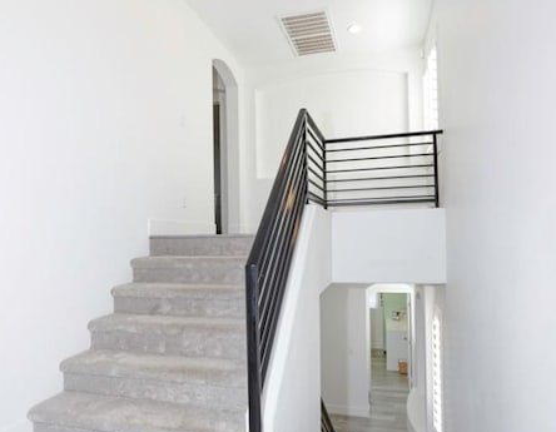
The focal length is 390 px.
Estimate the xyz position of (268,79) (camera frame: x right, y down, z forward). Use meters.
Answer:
(-0.14, -2.03, 5.96)

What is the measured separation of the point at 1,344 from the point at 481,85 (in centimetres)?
294

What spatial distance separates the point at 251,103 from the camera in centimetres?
604

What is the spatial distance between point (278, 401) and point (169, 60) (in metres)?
3.49

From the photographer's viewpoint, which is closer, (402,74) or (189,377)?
(189,377)

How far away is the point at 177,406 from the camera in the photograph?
2.10 m

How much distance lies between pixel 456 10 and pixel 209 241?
2599 mm

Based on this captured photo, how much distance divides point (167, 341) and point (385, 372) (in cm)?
1045

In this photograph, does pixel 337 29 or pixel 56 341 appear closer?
pixel 56 341

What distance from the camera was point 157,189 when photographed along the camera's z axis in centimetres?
370

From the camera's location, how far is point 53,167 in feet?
8.08

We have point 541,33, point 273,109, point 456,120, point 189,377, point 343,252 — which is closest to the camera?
point 541,33

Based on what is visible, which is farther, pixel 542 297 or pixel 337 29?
pixel 337 29

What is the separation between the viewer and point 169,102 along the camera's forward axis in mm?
3992

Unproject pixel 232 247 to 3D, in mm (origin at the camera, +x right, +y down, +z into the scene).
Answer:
(-386, 269, 3309)

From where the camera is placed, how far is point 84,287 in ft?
8.74

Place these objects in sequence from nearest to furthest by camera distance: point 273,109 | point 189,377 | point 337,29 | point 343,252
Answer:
1. point 189,377
2. point 343,252
3. point 337,29
4. point 273,109

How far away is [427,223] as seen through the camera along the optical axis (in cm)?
351

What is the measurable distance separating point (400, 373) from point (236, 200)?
8509 millimetres

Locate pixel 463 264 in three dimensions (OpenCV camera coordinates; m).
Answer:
(1.29, 0.34, 2.73)

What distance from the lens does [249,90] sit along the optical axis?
6.04 meters

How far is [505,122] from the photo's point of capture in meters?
1.82

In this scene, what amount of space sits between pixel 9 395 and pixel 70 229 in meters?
1.01
